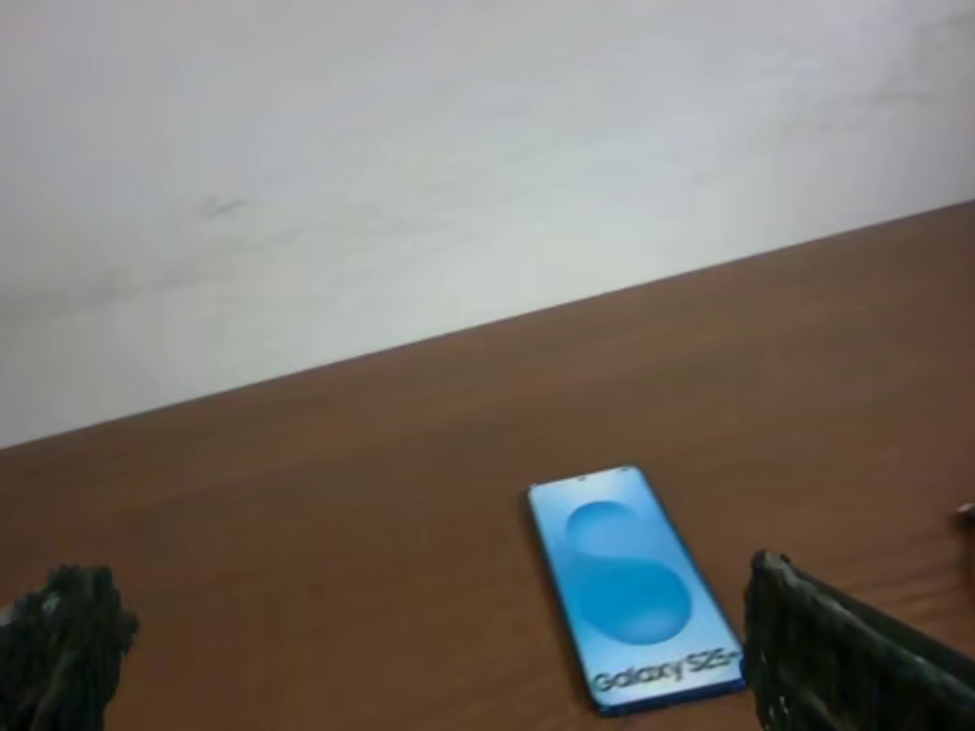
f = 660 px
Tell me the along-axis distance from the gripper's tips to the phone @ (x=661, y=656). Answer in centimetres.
approximately 14.7cm
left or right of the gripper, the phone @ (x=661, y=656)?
right
